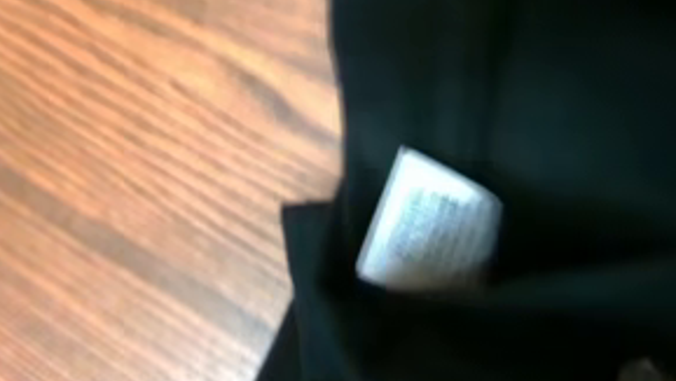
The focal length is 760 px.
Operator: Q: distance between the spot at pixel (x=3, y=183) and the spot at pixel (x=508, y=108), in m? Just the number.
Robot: 0.170
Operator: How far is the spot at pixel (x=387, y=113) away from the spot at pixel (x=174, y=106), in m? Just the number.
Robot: 0.070
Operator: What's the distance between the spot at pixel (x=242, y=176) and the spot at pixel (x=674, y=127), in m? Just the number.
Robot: 0.117
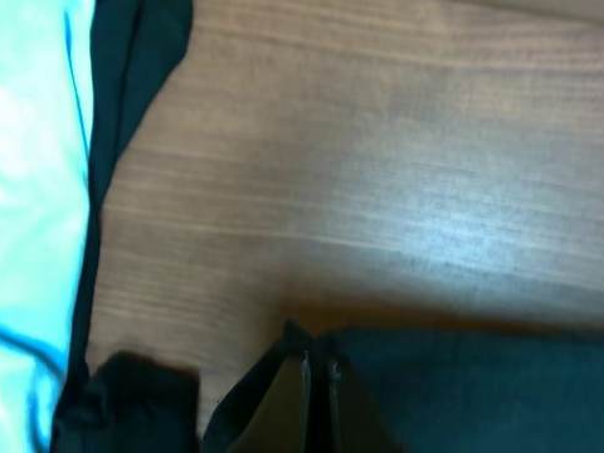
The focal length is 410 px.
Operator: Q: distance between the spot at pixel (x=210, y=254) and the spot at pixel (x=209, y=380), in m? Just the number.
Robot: 0.076
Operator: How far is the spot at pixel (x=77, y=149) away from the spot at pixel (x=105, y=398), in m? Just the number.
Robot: 0.139
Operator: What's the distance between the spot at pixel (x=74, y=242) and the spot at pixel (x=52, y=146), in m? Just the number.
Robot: 0.056
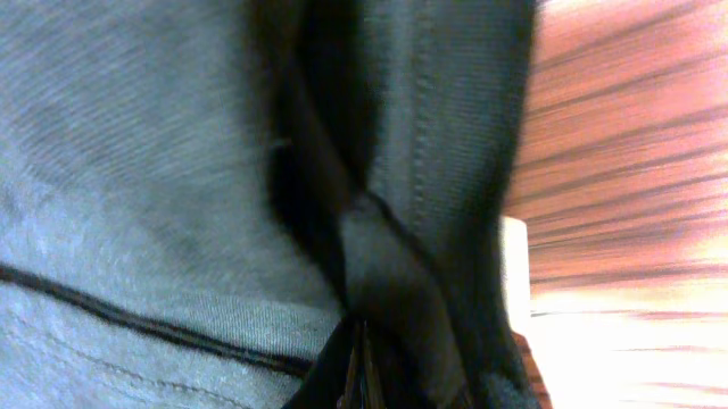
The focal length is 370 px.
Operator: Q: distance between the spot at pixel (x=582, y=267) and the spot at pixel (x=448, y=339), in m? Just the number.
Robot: 0.035
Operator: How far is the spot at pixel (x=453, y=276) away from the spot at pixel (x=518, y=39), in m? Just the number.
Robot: 0.050
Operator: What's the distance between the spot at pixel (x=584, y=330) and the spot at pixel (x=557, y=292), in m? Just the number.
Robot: 0.011
